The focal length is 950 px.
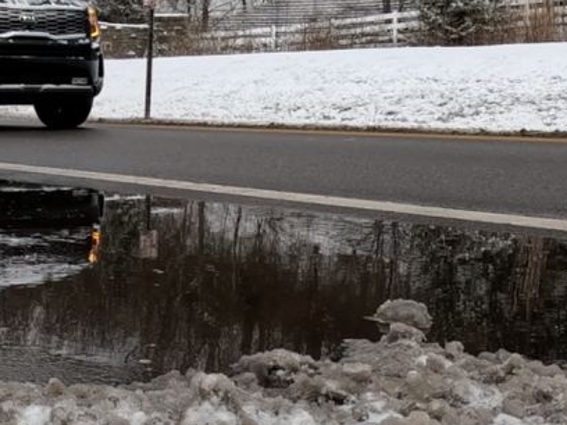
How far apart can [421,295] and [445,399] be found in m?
1.00

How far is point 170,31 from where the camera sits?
32.0m

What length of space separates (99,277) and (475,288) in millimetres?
1162

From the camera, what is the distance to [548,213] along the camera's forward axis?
4.67m

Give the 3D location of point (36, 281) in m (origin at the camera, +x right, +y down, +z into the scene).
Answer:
(-0.79, 0.22, 2.98)

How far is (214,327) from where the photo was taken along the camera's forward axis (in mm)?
2542

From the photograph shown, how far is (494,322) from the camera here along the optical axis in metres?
2.68

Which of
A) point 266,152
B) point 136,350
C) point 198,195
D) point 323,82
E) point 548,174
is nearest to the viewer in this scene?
point 136,350

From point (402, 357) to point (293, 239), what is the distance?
65.7 inches

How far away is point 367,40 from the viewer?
88.9 ft

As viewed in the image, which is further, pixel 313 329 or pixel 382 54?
pixel 382 54

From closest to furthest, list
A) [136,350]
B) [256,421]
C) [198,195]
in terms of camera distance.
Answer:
1. [256,421]
2. [136,350]
3. [198,195]

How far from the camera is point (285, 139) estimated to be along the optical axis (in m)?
8.83

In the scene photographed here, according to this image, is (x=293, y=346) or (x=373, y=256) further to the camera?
(x=373, y=256)

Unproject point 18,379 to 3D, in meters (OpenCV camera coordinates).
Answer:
(-0.58, 0.37, 2.02)

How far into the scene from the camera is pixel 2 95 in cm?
892

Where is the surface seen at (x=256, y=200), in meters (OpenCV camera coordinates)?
(-0.15, -0.06, 4.90)

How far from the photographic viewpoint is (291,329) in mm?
2542

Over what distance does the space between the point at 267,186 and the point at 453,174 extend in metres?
1.36

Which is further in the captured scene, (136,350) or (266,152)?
(266,152)

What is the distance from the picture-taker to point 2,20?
8710 millimetres

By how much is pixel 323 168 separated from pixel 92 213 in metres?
2.34

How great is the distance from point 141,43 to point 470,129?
2242 cm
